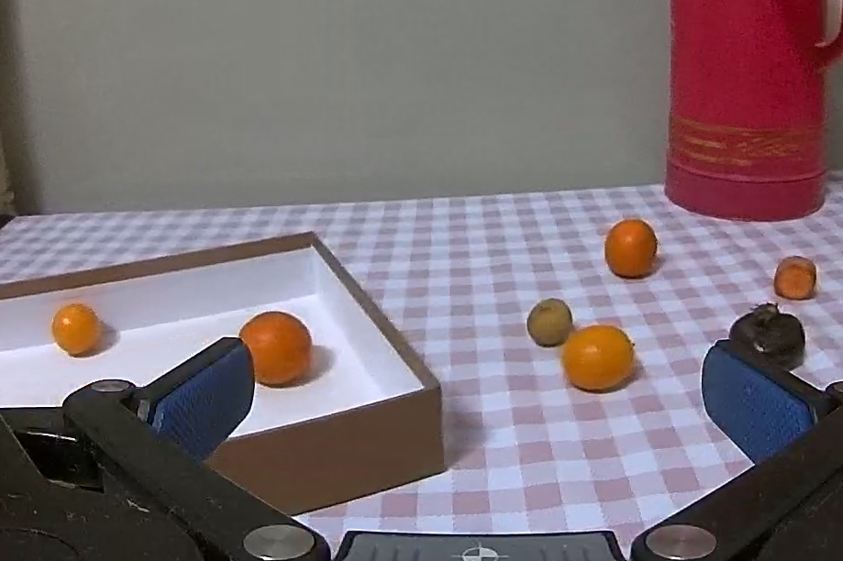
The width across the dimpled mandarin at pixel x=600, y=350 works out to 0.036 m.
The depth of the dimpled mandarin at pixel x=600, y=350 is 0.325 m.
